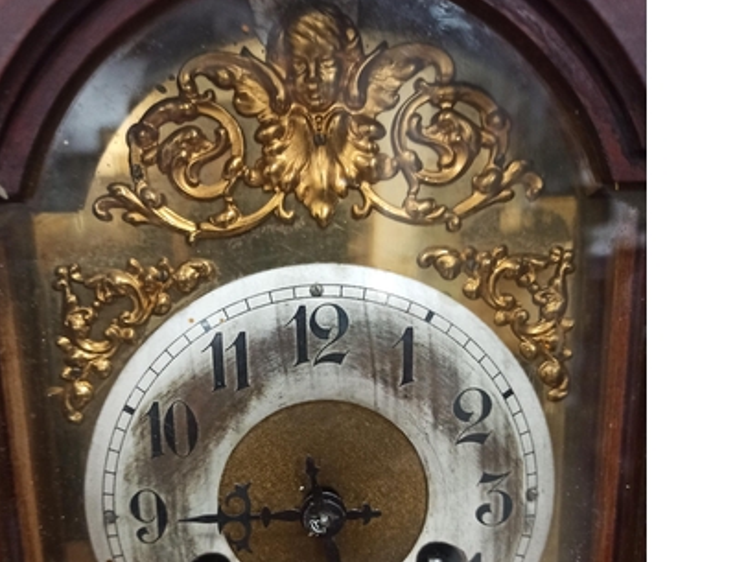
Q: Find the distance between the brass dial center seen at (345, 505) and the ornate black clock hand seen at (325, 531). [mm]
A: 12 mm
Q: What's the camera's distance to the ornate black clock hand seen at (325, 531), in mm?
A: 329 mm
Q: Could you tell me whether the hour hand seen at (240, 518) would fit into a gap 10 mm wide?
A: Nope
